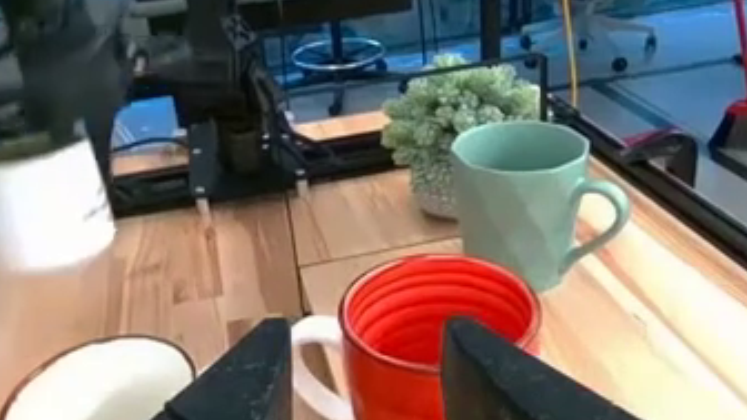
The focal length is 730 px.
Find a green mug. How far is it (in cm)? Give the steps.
Location: (510, 192)
Edge pixels: (471, 131), (578, 259)
Span in the image = √((578 - 471)² + (259 - 131)²) = 167 px
Actual span ≈ 11.2 cm
Depth = focal length · actual span / span in the image = 730 · 11.2 / 167 = 49.0 cm
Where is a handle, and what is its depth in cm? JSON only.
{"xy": [319, 330], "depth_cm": 33.7}
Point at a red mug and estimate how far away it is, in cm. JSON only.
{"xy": [421, 290], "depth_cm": 35.1}
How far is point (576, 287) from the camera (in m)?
0.49
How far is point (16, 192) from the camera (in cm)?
50.7
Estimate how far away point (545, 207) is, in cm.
45.0
